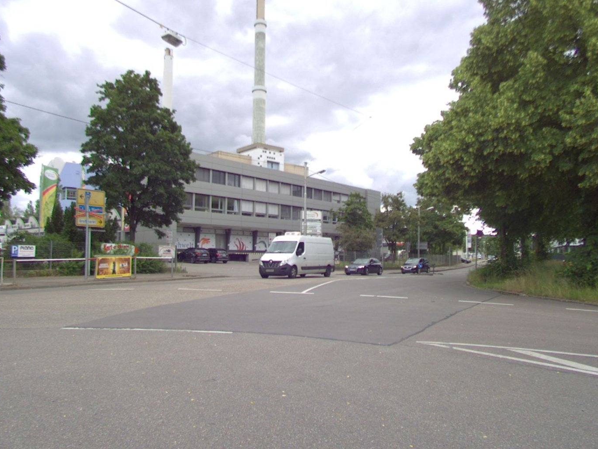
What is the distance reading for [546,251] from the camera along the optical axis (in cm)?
5309

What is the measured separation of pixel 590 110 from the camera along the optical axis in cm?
1557

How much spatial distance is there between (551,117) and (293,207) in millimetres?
48976

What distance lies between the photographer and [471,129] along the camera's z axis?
16.7 metres

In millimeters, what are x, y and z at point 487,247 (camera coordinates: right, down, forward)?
(11577, 1404, 27633)

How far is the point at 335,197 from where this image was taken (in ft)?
238

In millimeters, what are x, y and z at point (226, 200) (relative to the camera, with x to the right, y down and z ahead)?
(-9184, -2939, 54540)

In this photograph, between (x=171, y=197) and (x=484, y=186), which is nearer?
(x=484, y=186)

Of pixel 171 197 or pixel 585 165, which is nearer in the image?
pixel 585 165

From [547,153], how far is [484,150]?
198 cm

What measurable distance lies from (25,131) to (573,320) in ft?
74.6

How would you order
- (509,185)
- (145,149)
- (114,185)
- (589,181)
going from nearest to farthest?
(589,181), (509,185), (145,149), (114,185)

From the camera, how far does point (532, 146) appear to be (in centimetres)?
1573

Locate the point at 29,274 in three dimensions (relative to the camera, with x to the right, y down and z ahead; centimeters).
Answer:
(-1197, 218, 1879)

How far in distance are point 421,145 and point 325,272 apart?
10.1 metres

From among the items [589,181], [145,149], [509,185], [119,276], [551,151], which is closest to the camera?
[589,181]

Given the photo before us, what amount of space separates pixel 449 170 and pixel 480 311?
24.1ft

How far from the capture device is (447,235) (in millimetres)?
79187

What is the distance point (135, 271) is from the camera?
63.1 ft

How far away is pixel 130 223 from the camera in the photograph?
28393 millimetres

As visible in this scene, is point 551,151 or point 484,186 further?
point 484,186

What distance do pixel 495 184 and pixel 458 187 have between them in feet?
7.08

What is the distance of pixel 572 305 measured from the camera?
13.9m
